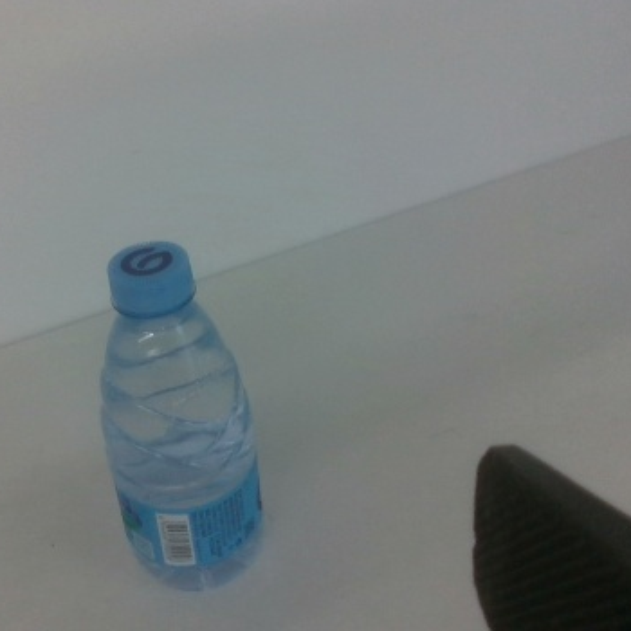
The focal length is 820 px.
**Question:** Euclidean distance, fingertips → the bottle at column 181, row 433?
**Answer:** 20.0 centimetres

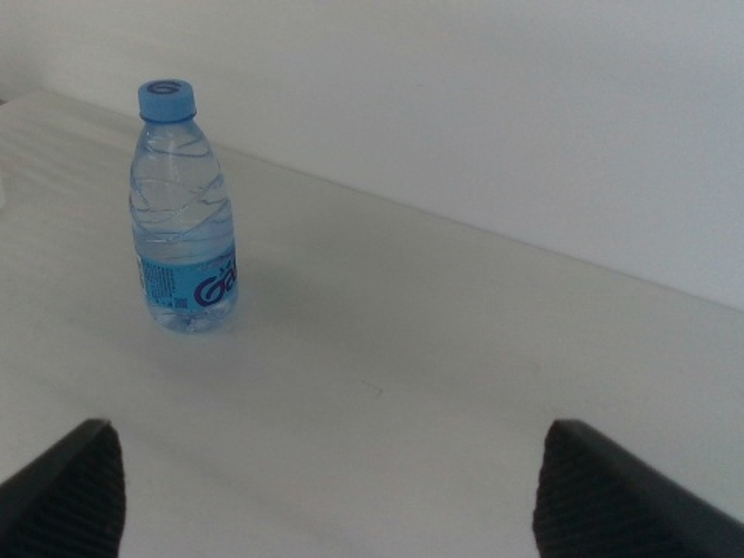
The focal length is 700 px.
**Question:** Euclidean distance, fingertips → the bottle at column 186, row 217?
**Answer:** 31.8 centimetres

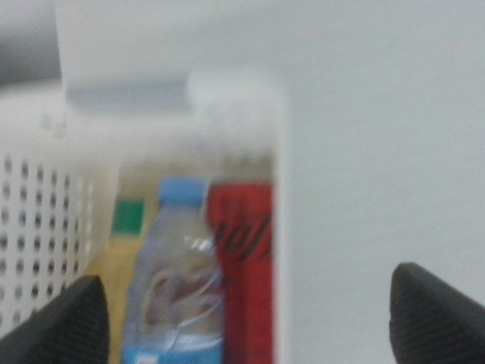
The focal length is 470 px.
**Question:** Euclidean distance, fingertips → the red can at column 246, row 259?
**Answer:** 18.3 centimetres

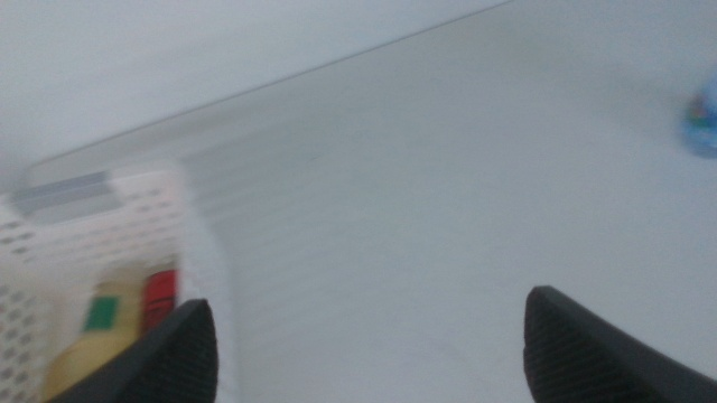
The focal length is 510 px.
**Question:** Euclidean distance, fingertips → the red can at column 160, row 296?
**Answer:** 36.9 centimetres

